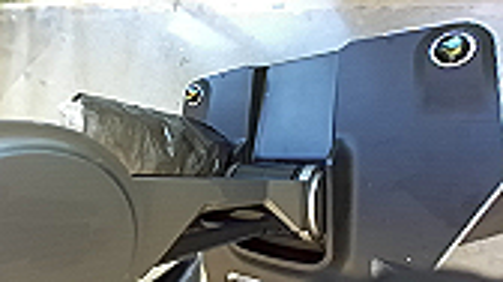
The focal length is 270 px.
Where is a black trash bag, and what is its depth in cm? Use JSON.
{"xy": [163, 145], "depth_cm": 41.7}
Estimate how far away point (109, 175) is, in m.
0.171
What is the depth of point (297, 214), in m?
0.398
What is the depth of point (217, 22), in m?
1.020
